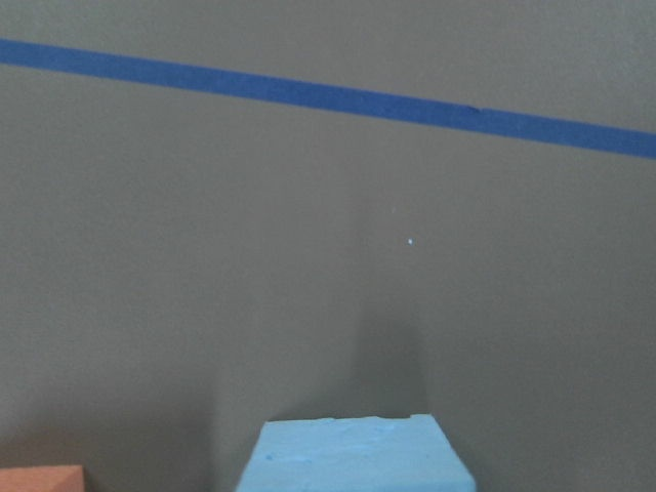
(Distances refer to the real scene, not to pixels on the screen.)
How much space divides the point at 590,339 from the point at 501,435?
0.156 feet

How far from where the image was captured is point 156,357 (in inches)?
6.71

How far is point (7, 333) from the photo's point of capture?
6.73 inches

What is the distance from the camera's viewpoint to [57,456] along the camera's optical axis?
0.168 meters

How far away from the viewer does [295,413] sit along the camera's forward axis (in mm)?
170

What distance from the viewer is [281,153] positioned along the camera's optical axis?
0.175m

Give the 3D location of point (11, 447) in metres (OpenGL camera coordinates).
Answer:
(-0.113, -0.071, -0.168)

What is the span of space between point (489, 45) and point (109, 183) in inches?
5.92

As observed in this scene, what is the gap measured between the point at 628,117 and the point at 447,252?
86 millimetres

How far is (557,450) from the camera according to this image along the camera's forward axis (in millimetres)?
170

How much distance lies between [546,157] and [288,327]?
11.4cm

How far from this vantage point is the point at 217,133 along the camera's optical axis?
0.577 ft

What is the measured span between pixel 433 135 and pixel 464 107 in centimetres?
1.6

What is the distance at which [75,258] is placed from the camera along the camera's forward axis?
17.3cm

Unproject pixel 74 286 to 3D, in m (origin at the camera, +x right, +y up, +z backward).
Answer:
(-0.092, -0.014, -0.172)

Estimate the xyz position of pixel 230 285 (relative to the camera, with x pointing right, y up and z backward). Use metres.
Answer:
(-0.035, -0.014, -0.172)

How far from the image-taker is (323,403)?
17.0 cm

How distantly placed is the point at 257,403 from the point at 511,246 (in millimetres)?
108
